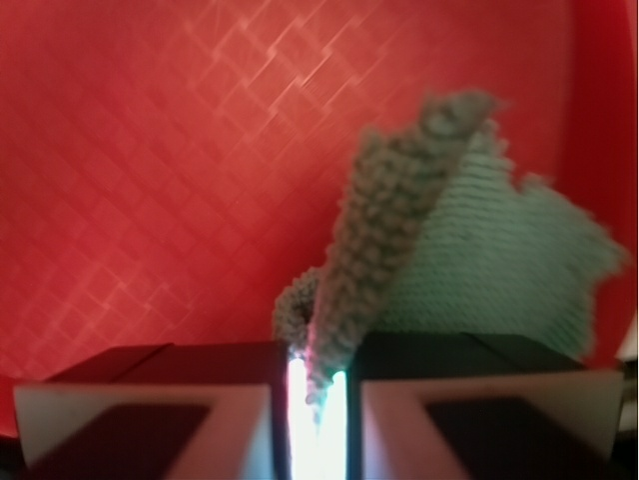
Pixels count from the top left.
the point at (266, 265) depth: 3.5 inches
distance between the point at (266, 265) and the point at (48, 310): 2.6 inches
the point at (82, 284) distance from lens: 3.5 inches
the point at (57, 167) ↔ the point at (82, 284) distance: 1.3 inches
the point at (443, 86) range from camera: 3.0 inches
the point at (57, 167) depth: 3.2 inches
